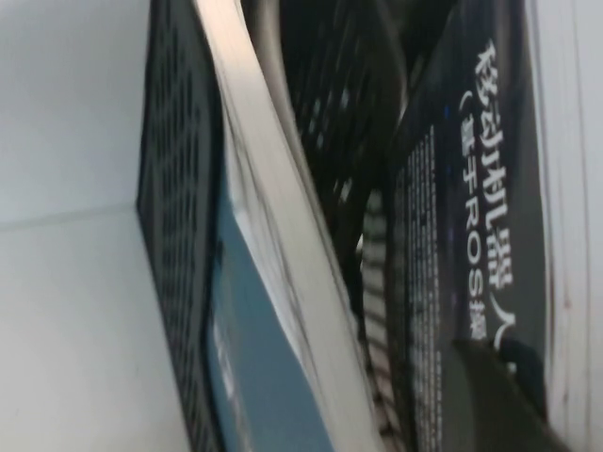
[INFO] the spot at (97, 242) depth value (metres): 0.477
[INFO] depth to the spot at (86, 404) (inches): 16.7
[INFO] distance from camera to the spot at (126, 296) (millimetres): 467
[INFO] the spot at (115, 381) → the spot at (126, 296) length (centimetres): 6.9
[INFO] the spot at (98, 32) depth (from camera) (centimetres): 30.2
